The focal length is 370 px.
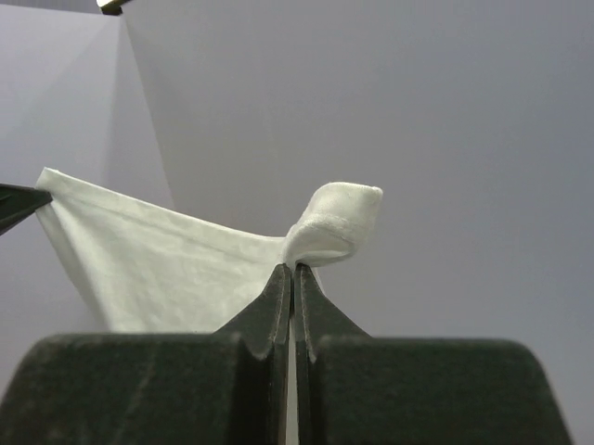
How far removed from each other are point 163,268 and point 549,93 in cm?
56.7

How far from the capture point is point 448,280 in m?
0.69

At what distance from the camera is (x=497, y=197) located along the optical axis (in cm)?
59.8

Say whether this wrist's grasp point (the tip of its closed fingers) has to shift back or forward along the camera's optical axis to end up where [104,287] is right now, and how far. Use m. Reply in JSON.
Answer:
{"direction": "forward", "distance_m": 0.208}

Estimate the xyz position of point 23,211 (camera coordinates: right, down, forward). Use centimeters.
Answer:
(-29.1, -1.6, 38.3)

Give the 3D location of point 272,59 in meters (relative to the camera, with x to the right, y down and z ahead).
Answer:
(-0.051, -0.343, 0.747)

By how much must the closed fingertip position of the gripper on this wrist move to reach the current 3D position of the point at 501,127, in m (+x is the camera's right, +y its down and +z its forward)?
(0.320, -0.174, 0.414)

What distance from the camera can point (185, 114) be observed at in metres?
0.92

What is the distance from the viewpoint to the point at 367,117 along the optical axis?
678 millimetres

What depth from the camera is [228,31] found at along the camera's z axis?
778 millimetres

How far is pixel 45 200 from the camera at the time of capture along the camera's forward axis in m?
0.39

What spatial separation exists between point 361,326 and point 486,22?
0.63m

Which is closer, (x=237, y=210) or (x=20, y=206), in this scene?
(x=20, y=206)

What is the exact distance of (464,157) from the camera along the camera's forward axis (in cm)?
60.6

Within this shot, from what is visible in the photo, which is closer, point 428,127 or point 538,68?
point 538,68

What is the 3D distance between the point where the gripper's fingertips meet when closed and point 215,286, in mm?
185

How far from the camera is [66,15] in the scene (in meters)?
0.80

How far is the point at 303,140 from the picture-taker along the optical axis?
76.8 centimetres

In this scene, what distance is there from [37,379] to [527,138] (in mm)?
654

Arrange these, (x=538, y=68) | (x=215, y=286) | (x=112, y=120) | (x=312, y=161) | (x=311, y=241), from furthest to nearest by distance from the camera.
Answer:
(x=112, y=120) > (x=312, y=161) > (x=538, y=68) > (x=215, y=286) > (x=311, y=241)

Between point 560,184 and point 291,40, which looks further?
point 291,40

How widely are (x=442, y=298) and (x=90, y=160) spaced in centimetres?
83.5

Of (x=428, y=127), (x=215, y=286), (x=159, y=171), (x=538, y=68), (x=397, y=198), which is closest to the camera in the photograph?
(x=215, y=286)

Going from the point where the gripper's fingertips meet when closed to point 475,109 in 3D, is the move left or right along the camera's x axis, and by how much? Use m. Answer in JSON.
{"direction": "right", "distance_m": 0.285}

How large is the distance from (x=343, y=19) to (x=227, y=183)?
0.46m

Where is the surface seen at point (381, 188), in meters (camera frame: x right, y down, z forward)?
(0.164, -0.074, 0.706)

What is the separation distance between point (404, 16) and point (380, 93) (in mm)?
124
